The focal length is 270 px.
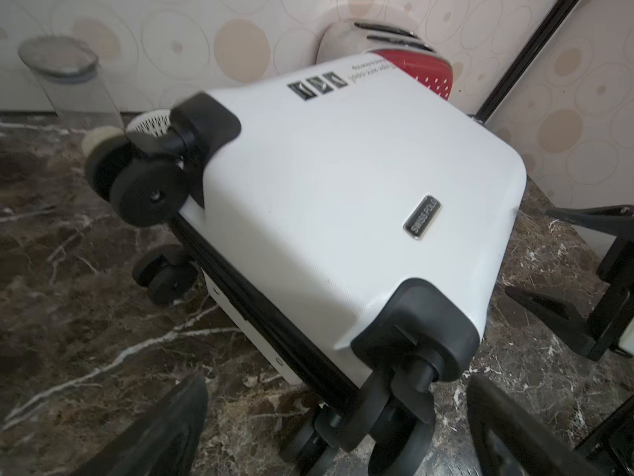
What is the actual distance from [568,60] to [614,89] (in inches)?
5.23

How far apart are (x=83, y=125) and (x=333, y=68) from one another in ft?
1.098

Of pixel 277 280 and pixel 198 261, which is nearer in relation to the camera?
pixel 277 280

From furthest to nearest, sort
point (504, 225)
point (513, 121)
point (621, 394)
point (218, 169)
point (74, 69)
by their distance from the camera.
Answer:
1. point (513, 121)
2. point (621, 394)
3. point (74, 69)
4. point (504, 225)
5. point (218, 169)

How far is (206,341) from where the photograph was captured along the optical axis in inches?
13.48

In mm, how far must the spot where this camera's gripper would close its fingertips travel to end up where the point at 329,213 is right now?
124

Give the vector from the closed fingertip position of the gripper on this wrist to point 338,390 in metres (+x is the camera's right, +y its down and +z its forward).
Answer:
(0.011, 0.069, 0.128)

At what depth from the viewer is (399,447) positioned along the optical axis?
6.06 inches

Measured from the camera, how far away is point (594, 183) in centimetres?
62.5

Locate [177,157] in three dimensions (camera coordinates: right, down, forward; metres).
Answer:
(-0.111, -0.061, 0.223)

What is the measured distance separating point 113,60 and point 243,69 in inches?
8.29

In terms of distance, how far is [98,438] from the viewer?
281 millimetres

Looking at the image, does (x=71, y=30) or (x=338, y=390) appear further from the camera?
(x=71, y=30)

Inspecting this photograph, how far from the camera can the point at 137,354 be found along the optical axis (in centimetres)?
32.3

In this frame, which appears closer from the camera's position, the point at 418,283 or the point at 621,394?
the point at 418,283

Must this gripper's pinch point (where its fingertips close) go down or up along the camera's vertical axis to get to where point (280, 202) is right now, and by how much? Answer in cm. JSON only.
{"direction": "up", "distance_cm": 7.4}

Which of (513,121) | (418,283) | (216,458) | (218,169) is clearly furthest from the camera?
(513,121)

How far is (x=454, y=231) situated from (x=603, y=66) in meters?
0.769

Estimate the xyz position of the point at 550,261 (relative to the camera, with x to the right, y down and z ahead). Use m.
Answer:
(0.511, 0.048, 0.543)

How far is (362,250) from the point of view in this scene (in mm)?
189

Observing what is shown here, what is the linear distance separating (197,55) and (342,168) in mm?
447

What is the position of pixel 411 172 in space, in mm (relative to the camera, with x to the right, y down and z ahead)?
(89, -57, 243)

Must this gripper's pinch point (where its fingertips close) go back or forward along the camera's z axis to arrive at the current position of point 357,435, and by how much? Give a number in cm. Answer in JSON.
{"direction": "forward", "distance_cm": 6.5}

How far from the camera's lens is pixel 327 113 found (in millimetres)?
260

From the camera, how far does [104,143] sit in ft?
0.682

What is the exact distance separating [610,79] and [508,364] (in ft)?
2.240

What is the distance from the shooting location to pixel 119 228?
39.6cm
